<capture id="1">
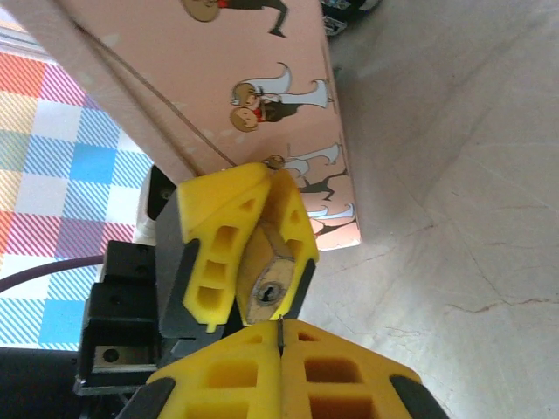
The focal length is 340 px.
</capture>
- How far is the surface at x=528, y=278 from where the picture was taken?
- It's roughly 146 mm from the lens.
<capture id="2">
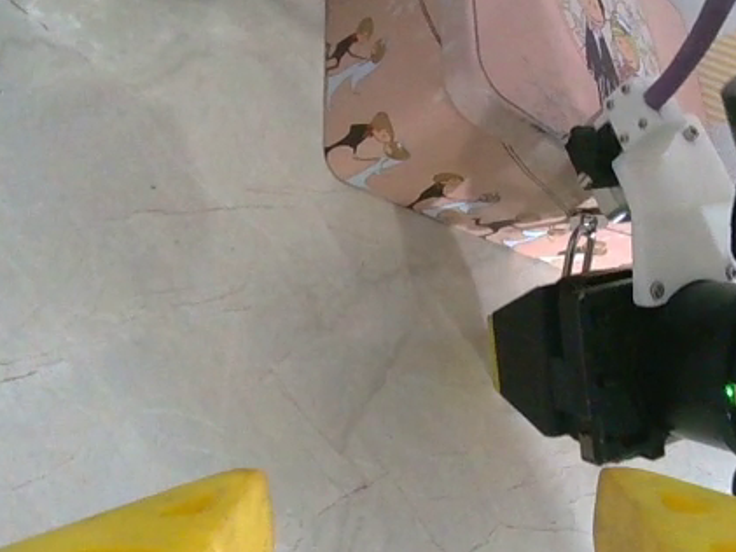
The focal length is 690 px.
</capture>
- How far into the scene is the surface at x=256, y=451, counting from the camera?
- 234 mm, roughly.
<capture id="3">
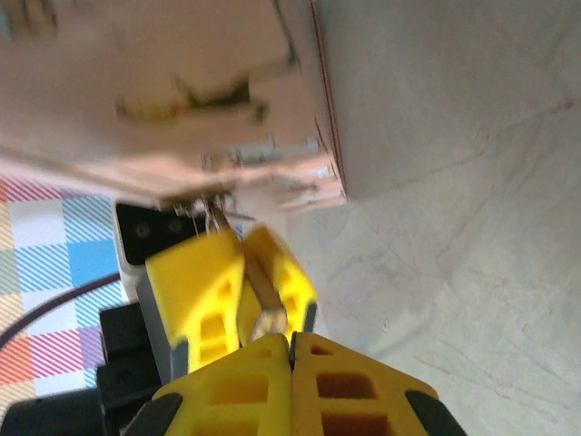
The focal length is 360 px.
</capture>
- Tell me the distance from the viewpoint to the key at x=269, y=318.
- I'd say 112 mm.
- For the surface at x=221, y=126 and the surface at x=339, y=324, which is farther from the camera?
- The surface at x=339, y=324.
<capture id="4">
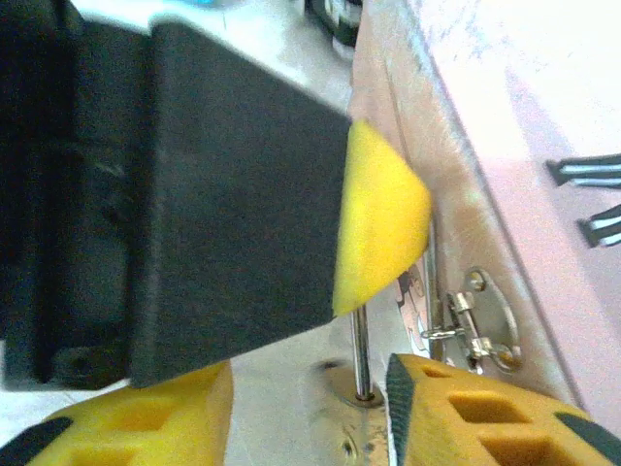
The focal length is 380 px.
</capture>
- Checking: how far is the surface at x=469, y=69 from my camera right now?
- That's 94 mm.
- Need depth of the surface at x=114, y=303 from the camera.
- Roughly 62 mm from the viewpoint.
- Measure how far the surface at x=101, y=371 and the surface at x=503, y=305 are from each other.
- Roughly 75 mm.
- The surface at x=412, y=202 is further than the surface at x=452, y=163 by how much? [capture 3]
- That's about 30 mm.
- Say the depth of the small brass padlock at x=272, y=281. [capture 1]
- 128 mm.
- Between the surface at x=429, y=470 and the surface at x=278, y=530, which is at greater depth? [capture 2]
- The surface at x=429, y=470 is farther.
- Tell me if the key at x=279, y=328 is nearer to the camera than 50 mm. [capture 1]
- No
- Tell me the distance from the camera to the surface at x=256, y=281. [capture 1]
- It's roughly 125 mm from the lens.
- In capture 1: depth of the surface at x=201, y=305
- Around 125 mm.
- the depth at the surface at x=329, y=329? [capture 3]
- Around 323 mm.
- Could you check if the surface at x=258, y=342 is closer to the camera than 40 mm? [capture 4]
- No
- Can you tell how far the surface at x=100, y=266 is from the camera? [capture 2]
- About 214 mm from the camera.
